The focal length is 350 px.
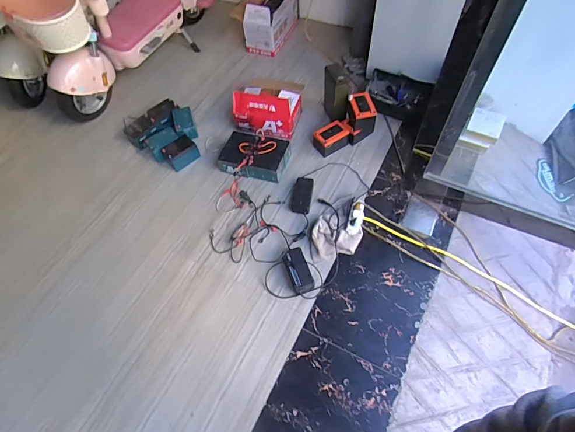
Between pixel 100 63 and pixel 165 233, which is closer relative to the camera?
pixel 165 233

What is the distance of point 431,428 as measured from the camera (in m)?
1.166

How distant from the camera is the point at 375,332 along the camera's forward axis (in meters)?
1.289

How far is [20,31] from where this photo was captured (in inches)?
56.13

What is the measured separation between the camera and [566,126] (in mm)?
1878

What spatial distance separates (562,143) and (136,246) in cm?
223.6

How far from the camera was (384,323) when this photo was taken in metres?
1.305

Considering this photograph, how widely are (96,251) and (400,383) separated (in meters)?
1.300

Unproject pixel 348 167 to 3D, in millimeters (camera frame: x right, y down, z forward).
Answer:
(291, -233, 1679)

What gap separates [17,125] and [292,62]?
157.5cm

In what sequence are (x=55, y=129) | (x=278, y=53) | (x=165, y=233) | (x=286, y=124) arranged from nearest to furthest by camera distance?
(x=165, y=233) → (x=286, y=124) → (x=55, y=129) → (x=278, y=53)

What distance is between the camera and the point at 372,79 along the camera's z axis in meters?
1.933

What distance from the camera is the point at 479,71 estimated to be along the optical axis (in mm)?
1153

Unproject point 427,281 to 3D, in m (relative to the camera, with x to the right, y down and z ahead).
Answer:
(0.555, 0.257, 1.391)

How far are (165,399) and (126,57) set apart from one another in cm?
163.5

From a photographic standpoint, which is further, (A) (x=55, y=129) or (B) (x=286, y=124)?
(A) (x=55, y=129)

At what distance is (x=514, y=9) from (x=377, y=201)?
83.2cm

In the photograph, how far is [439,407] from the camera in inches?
46.87

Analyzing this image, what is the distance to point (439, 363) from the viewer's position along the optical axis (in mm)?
1250

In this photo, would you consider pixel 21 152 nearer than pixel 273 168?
No

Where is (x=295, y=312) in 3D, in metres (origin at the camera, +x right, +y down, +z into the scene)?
(0.032, 0.364, 1.325)

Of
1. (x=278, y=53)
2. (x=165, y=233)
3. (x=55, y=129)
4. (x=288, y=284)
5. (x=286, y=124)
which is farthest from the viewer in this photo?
(x=278, y=53)

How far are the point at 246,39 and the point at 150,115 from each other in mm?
768
